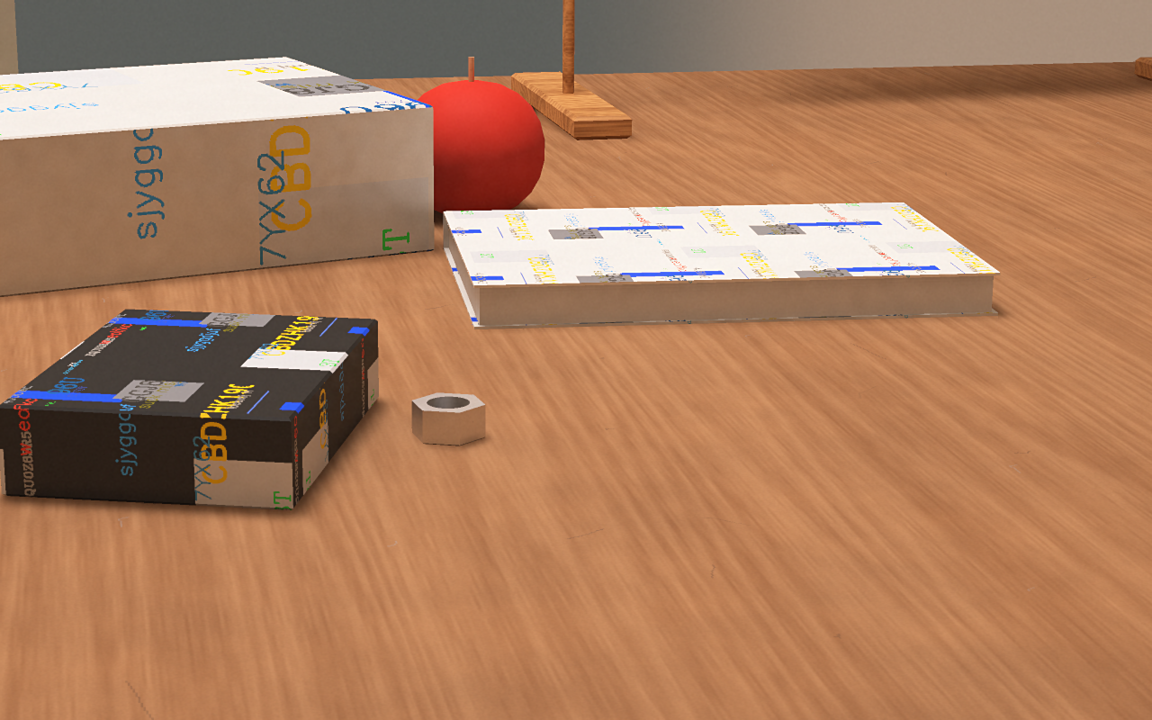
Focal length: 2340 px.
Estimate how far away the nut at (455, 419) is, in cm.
68.2
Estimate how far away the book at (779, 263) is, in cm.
87.4
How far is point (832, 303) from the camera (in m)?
0.830
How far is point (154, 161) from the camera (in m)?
0.868
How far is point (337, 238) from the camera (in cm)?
91.2
